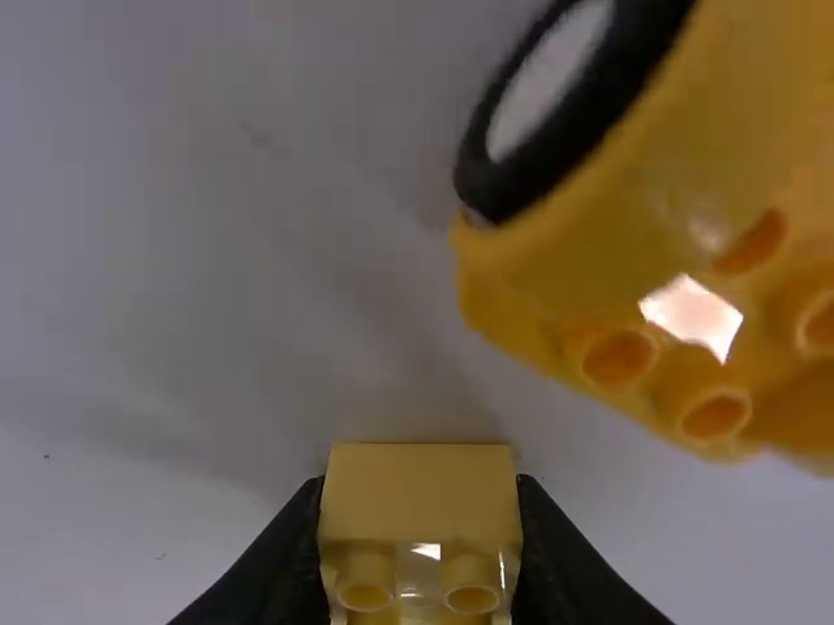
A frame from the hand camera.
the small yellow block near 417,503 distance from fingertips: 1.6 cm
